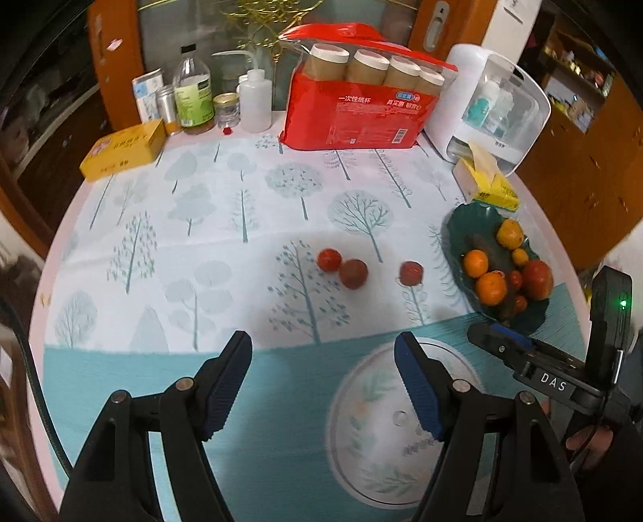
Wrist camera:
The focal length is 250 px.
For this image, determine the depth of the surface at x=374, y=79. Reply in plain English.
I'd estimate 285 mm.
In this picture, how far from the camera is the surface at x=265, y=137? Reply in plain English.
I'd estimate 411 mm.
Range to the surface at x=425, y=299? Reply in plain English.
Somewhere near 289 mm.
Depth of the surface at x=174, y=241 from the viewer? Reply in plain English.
The surface at x=174, y=241 sits about 280 mm away.
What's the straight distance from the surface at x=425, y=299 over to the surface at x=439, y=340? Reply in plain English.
I'd say 55 mm.
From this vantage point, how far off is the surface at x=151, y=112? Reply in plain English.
The depth is 344 mm.
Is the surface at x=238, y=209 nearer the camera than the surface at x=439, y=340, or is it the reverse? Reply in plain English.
The surface at x=439, y=340 is closest.
